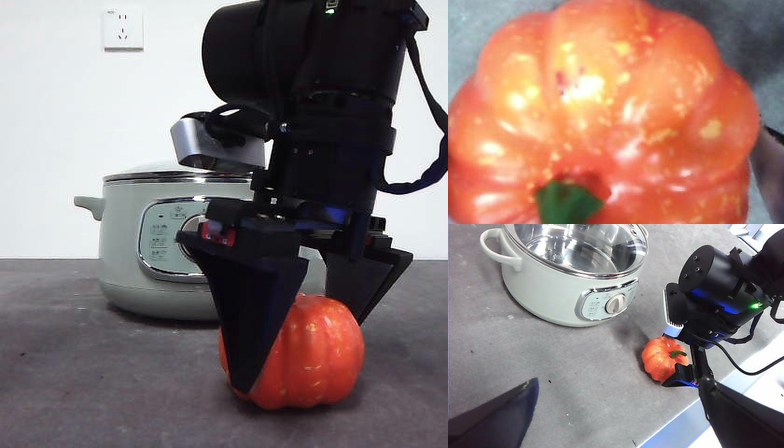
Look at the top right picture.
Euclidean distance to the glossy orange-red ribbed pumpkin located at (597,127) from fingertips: 45mm
